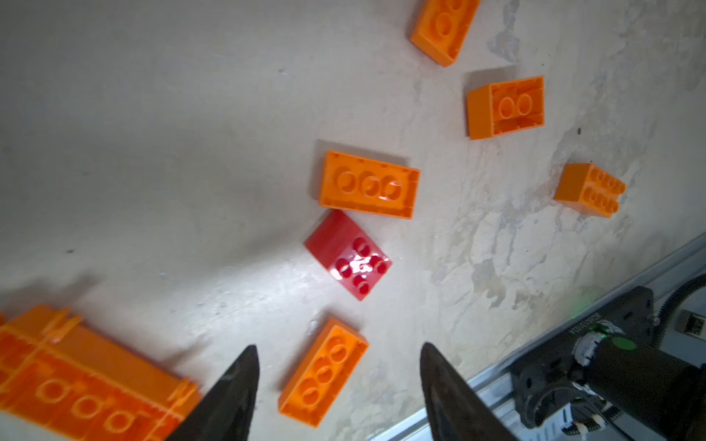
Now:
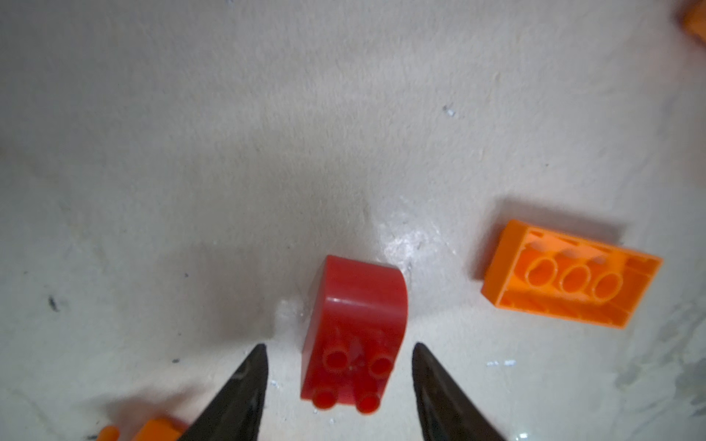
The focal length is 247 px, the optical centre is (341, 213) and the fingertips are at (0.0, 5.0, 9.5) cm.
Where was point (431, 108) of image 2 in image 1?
[271, 70]
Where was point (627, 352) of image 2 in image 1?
[434, 253]
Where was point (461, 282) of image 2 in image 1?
[307, 200]
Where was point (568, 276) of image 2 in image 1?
[366, 185]
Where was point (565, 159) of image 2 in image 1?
[363, 111]
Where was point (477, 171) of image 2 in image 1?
[307, 113]
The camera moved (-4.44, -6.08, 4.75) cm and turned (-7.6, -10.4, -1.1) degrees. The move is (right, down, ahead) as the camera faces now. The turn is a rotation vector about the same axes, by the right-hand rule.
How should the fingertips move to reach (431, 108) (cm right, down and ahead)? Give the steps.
In image 1: (271, 70)
Lens distortion: small
With the camera's turn undone = (271, 70) rotated by (7.6, 10.4, 1.1) degrees = (317, 27)
Parallax in x = 317 − 431 = -114 px
Pixels from centre = 317 − 341 = -24 px
Depth = (focal length × move right − pixels from centre × move ahead) / parallax = (247 × (-4.44) − (-24) × 4.75) / (-114) = (-1096.68 − (-114)) / (-114) = -982.68 / (-114) = 8.6 cm
Right of the camera ≈ 3.2 cm
Down from the camera ≈ -3.5 cm
From the fingertips = (right, down, depth) − fingertips = (3.2, -3.5, 8.6) − (0.0, 5.0, 9.5) = (3.2, -8.5, -0.9) cm
If I closed now, would that point be between the fingertips? no
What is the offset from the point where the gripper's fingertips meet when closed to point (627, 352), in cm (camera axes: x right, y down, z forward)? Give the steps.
In image 1: (434, 253)
Lens distortion: small
With the camera's turn undone = (434, 253) rotated by (7.6, 10.4, 1.1) degrees = (487, 224)
Parallax in x = 487 − 627 = -140 px
Pixels from centre = 487 − 341 = 146 px
Depth = (focal length × move right − pixels from centre × move ahead) / parallax = (247 × (-4.44) − 146 × 4.75) / (-140) = (-1096.68 − 693.5) / (-140) = -1790.18 / (-140) = 12.8 cm
Right of the camera ≈ 14.9 cm
Down from the camera ≈ 6.7 cm
From the fingertips = (right, down, depth) − fingertips = (14.9, 6.7, 12.8) − (0.0, 5.0, 9.5) = (14.9, 1.7, 3.3) cm
If I closed now, would that point be between the fingertips? no
